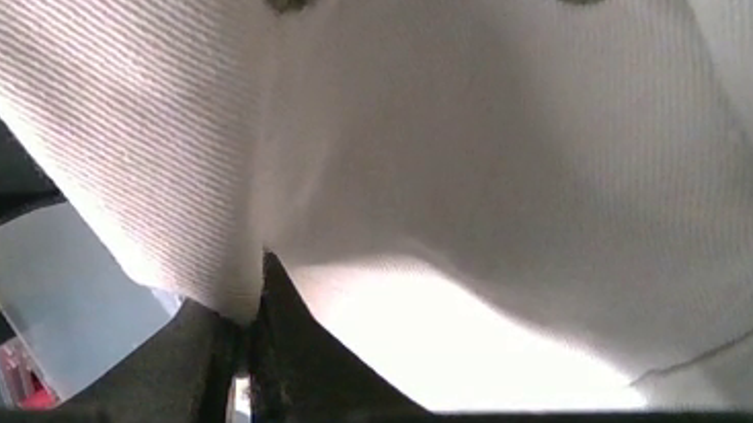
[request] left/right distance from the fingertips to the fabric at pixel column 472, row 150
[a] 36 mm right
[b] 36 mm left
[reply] [a]
